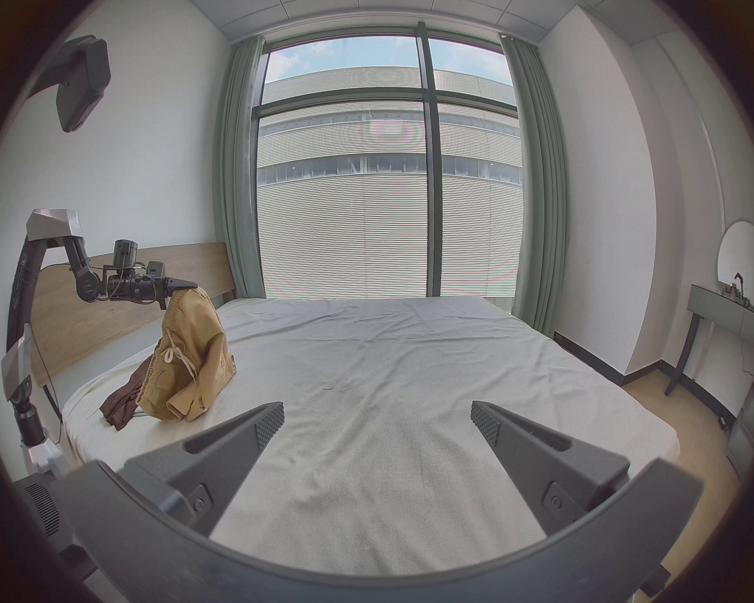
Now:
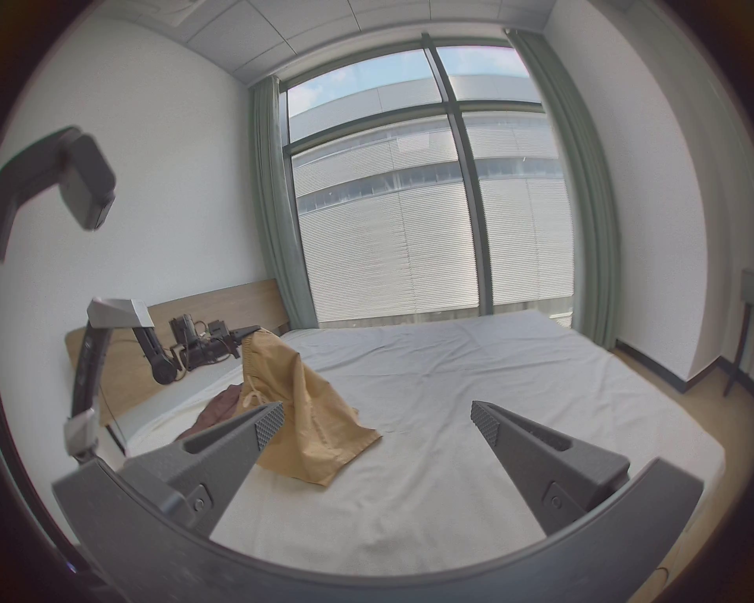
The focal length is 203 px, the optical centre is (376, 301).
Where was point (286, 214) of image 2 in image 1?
[245, 175]
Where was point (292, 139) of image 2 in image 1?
[264, 101]
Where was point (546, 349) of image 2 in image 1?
[486, 328]
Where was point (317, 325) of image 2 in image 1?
[263, 296]
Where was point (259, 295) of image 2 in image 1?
[207, 257]
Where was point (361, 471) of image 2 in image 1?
[296, 426]
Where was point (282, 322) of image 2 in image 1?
[227, 289]
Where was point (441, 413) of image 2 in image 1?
[381, 373]
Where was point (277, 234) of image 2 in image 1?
[232, 196]
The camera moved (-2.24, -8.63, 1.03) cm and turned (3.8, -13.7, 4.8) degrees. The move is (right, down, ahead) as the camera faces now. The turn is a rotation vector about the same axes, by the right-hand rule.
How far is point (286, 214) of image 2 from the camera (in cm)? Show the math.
Match in image 1: (245, 175)
Lens distortion: too large to triangulate
Depth by eye ≈ 147.3 cm
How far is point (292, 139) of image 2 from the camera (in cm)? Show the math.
Match in image 1: (264, 101)
Lens distortion: too large to triangulate
Depth by eye ≈ 152.7 cm
